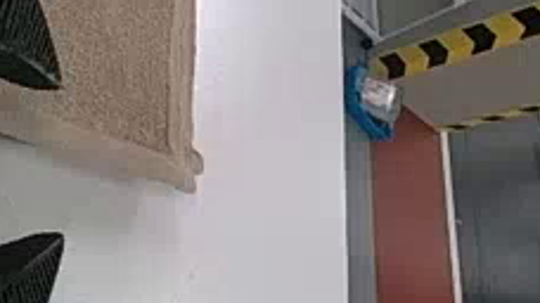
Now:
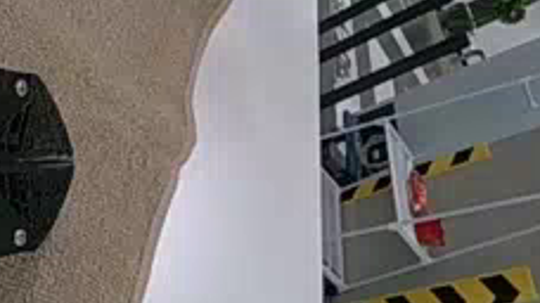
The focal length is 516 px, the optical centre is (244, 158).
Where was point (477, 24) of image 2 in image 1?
out of view
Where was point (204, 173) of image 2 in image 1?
out of view
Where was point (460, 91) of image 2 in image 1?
out of view
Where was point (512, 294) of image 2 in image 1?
out of view
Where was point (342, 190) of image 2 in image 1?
out of view
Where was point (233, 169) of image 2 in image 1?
out of view
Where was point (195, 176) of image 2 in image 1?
out of view
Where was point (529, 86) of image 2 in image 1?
out of view
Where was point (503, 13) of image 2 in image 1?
out of view
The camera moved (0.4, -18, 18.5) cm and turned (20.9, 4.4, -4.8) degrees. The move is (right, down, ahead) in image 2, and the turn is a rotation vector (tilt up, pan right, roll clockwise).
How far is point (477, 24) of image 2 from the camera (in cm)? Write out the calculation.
In image 1: out of view, so can't triangulate
Depth ≈ 977.5 cm
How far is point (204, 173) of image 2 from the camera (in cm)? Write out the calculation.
In image 1: out of view, so can't triangulate
Depth ≈ 33.5 cm
